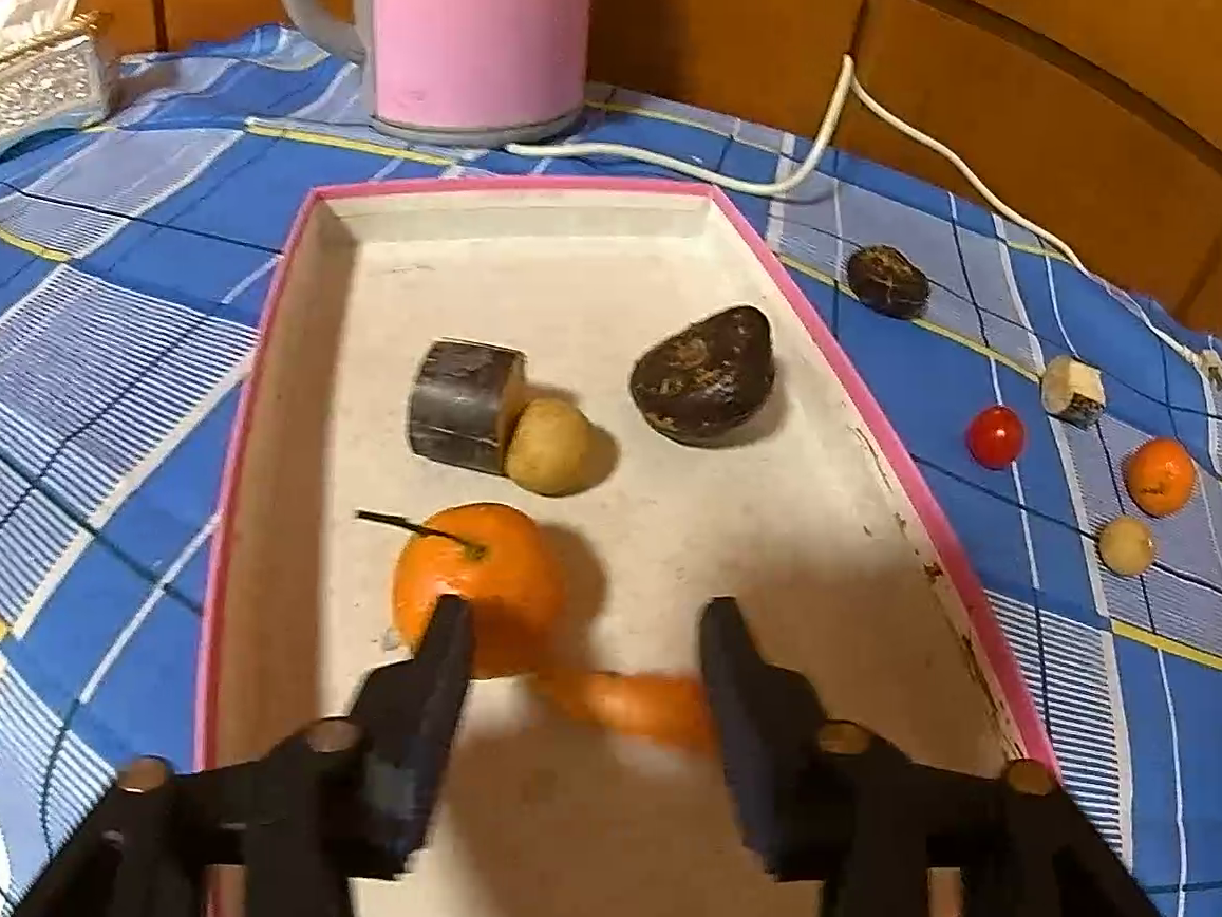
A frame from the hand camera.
On screen, is the dark lumpy fruit at pixel (708,378) positioned down or up compared with the pink kettle? Down
Horizontally, relative to the dark lumpy fruit at pixel (708,378), is the pink kettle left or right in the picture? Left
If the robot picked up the dark lumpy fruit at pixel (708,378) and carried it to the pink kettle, would that object end up farther from the camera or closer to it than where it started? Farther
how far and which way, in camera directions (left/right, up/down, forward/back), is the dark lumpy fruit at pixel (708,378) from the carrot at pixel (661,708)? Give it in millimeters. Right: 19 mm, up: 81 mm, forward: 51 mm
I need to know whether the dark lumpy fruit at pixel (708,378) is too wide for fingers that open to 100 mm. Is it? Yes or no? No
Depth check: is the dark lumpy fruit at pixel (708,378) closer to or farther from the camera than the pink-rimmed tray at pixel (585,913) is? Answer closer or farther. Farther
